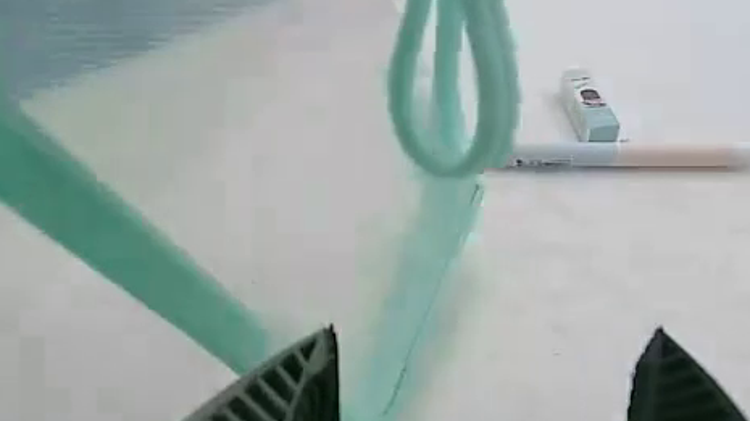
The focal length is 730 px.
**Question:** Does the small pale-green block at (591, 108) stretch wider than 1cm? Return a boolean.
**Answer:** true

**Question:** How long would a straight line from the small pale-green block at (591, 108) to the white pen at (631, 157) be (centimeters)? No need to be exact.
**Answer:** around 4cm

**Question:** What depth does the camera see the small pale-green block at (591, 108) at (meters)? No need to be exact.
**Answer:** around 0.40m

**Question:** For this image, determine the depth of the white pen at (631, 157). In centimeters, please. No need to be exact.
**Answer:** around 37cm

